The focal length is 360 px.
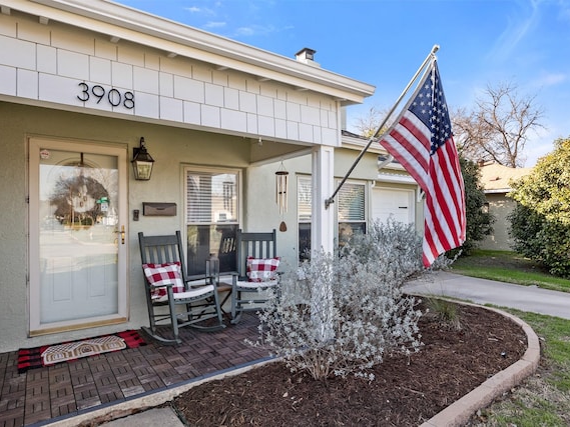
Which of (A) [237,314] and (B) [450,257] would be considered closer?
(A) [237,314]

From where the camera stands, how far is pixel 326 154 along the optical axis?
3.90 metres

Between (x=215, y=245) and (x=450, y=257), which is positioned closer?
(x=215, y=245)

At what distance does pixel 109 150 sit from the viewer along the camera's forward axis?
4247 mm

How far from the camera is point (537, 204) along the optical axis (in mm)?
8201

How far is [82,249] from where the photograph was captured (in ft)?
13.5

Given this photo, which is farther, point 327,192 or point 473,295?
point 473,295

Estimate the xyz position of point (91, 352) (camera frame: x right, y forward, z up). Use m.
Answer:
(-1.93, 3.61, -1.39)

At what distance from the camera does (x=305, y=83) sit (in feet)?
11.8

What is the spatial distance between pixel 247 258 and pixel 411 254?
7.96 feet

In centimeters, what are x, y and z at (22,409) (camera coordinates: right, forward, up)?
(-188, 259, -141)

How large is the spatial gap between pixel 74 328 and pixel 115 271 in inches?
28.6

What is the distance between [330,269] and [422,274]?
2801mm

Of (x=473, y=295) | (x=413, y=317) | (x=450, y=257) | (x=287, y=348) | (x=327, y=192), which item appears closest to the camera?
(x=287, y=348)

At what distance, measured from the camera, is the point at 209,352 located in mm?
3599

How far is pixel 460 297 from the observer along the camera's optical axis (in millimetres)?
6003

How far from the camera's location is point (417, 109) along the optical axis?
3.28 m

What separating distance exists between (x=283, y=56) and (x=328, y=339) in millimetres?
2549

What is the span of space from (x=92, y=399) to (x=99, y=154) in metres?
2.67

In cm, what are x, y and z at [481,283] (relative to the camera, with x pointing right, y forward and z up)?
(396, 725, -141)

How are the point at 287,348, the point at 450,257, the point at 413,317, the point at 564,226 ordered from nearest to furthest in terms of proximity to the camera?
1. the point at 287,348
2. the point at 413,317
3. the point at 564,226
4. the point at 450,257

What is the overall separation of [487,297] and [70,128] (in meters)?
6.52

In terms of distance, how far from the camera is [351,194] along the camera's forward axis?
708 centimetres
